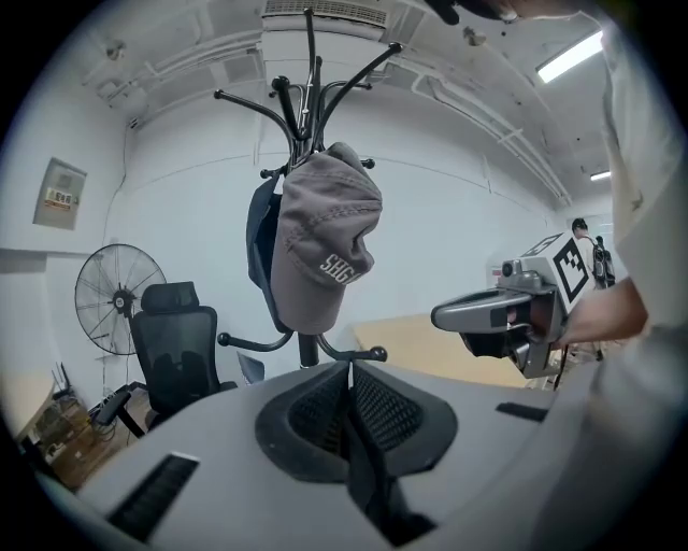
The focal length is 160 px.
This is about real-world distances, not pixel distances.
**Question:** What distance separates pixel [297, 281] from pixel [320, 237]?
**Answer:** Around 0.066 m

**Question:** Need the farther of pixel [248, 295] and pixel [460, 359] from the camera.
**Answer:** Pixel [248, 295]

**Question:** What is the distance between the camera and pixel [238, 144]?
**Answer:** Around 1.020 m

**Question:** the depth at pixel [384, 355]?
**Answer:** Around 0.165 m

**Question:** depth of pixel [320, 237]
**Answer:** Around 0.164 m

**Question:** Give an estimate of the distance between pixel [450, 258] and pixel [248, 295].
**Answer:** Around 1.855 m

